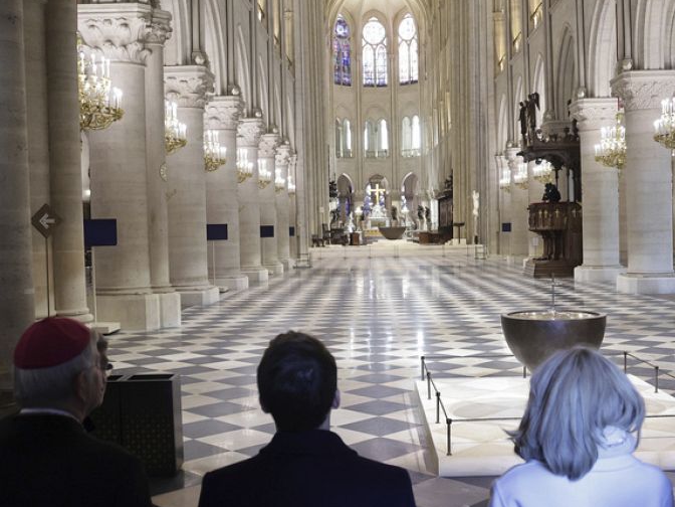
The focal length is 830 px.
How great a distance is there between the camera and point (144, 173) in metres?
13.5

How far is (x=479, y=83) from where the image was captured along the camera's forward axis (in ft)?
131

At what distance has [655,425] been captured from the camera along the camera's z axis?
6193mm

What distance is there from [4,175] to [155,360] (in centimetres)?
387

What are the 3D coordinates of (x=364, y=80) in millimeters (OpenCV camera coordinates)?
(2463, -15760, 76250)

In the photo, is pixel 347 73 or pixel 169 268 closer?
pixel 169 268

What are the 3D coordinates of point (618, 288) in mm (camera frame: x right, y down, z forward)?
(6254, 773, 18279)

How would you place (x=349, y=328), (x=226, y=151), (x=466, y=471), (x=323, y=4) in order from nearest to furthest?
(x=466, y=471) < (x=349, y=328) < (x=226, y=151) < (x=323, y=4)

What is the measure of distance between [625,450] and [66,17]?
876 cm

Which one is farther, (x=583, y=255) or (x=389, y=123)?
(x=389, y=123)

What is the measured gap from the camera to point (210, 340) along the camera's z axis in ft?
39.1

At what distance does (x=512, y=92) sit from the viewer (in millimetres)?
32465

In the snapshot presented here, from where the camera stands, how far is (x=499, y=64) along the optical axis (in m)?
36.2

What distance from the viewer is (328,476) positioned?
200 centimetres

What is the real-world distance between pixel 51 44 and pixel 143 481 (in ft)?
27.0

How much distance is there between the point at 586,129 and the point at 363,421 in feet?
53.5

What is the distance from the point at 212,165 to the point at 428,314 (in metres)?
7.17

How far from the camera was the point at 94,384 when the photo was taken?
7.66 feet

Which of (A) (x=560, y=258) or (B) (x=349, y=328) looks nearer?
(B) (x=349, y=328)

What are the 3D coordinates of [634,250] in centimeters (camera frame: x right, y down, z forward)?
(657, -5, 1814)

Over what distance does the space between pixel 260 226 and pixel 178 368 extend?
1641 cm

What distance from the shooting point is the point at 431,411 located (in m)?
6.85

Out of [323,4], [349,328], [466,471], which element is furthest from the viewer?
[323,4]
